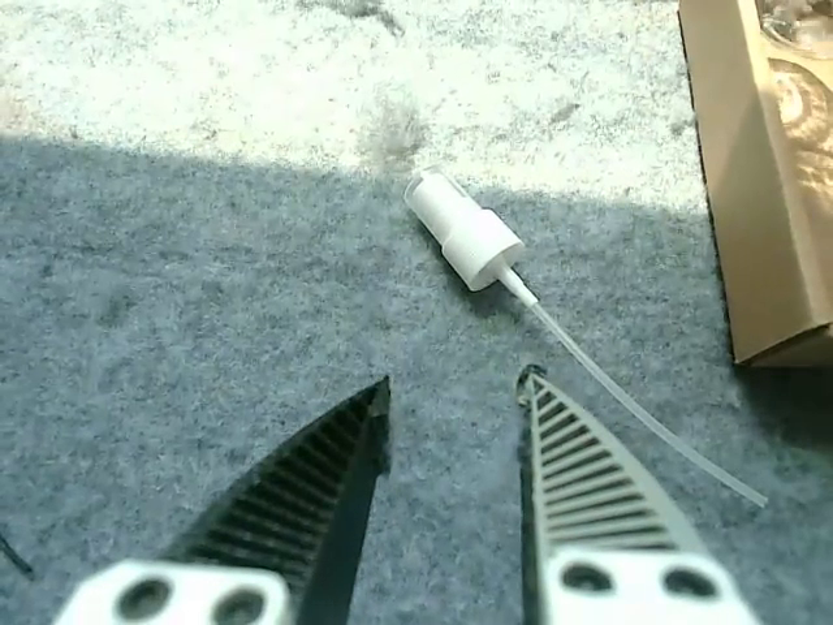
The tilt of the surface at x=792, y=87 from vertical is 87 degrees.
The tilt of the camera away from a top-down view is 19 degrees.
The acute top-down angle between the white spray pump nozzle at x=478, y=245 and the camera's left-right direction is 54 degrees.
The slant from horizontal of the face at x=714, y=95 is 88 degrees.
